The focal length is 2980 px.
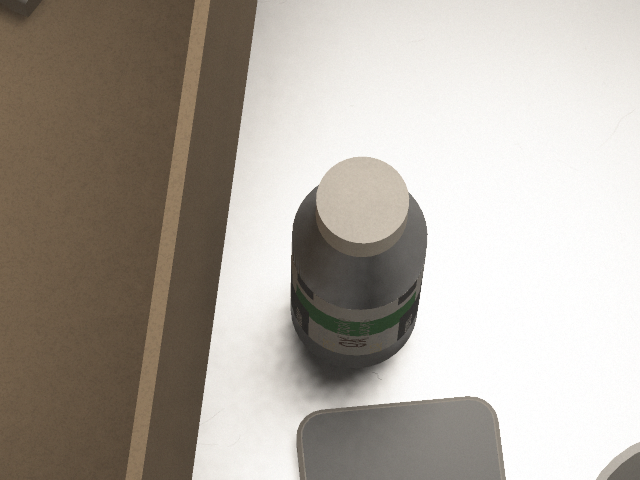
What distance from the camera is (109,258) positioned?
3.489ft

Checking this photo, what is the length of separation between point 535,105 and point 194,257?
213 mm

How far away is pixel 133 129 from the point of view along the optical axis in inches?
42.55

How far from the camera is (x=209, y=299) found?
1021 mm

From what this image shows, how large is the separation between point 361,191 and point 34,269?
0.507 feet

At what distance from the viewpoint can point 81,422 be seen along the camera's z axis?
104.2 centimetres

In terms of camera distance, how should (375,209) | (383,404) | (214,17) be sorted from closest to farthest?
(214,17) → (375,209) → (383,404)

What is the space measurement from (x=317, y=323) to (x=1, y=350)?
0.116 meters

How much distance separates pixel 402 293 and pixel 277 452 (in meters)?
0.086

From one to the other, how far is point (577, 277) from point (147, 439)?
0.952 ft

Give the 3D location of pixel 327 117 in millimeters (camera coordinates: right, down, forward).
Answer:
(3, -45, 1087)

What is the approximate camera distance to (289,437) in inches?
41.13

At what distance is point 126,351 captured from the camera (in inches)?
41.40

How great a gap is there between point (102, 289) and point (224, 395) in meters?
0.058

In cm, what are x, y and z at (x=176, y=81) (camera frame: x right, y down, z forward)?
(-5.2, -5.8, 108.7)

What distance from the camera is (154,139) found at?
1.079m

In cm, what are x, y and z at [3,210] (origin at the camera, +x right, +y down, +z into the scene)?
(-11.3, -1.1, 106.9)

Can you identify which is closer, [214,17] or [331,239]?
[214,17]

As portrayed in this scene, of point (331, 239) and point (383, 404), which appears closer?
point (331, 239)

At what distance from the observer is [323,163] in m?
1.080

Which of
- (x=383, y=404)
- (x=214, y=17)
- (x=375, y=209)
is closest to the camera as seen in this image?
(x=214, y=17)

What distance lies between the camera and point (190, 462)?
1020 mm
